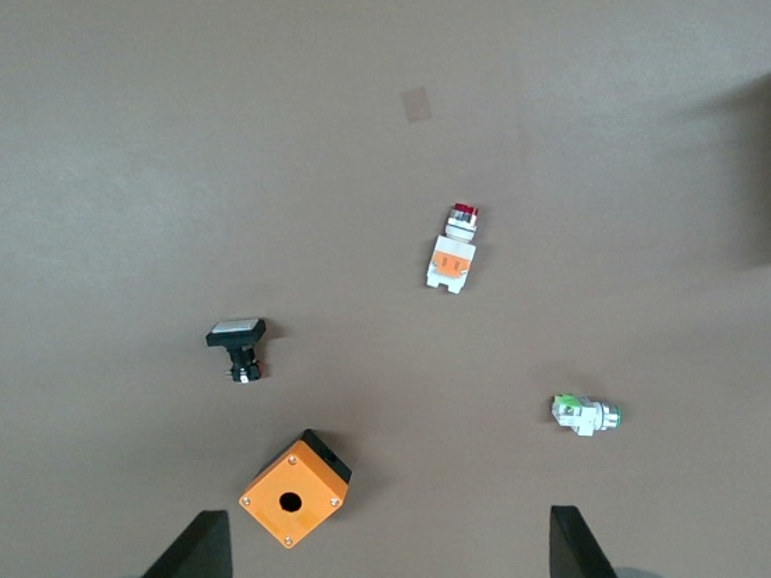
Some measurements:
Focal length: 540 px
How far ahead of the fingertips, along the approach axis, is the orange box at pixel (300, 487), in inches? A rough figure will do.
The orange box at pixel (300, 487) is 13 inches ahead.

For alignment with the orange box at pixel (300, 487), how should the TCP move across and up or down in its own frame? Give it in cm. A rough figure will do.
To center the orange box at pixel (300, 487) on the tool axis, the gripper moves 11 centimeters left and 13 centimeters down.

